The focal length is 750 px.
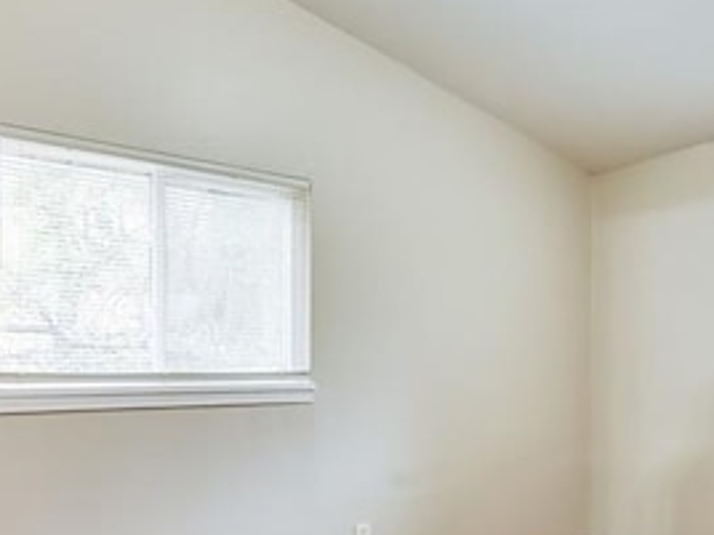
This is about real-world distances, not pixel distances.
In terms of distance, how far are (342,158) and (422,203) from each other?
439 mm

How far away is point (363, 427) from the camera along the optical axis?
133 inches

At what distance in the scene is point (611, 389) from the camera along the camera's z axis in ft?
12.9

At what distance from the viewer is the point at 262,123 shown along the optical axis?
3322 millimetres

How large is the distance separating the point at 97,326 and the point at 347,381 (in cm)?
99

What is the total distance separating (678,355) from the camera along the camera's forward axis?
3.53 metres

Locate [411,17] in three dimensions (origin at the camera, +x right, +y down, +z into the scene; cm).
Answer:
(26, -101, 328)

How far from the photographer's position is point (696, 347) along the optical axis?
11.2 feet

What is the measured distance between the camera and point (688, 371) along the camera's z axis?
11.3ft

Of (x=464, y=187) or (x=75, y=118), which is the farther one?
(x=464, y=187)

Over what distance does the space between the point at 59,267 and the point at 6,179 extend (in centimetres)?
32

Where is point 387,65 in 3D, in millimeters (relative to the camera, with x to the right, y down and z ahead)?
(176, -904, 3642)

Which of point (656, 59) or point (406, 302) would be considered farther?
point (406, 302)

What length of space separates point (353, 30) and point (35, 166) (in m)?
1.39

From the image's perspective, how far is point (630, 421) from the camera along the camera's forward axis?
3786mm

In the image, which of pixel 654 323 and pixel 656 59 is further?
pixel 654 323

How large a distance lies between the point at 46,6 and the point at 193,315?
1139 mm

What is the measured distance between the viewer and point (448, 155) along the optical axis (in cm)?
377

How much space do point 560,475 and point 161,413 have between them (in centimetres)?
213

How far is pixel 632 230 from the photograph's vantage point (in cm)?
390

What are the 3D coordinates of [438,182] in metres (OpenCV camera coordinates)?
(0.42, -0.40, 3.72)
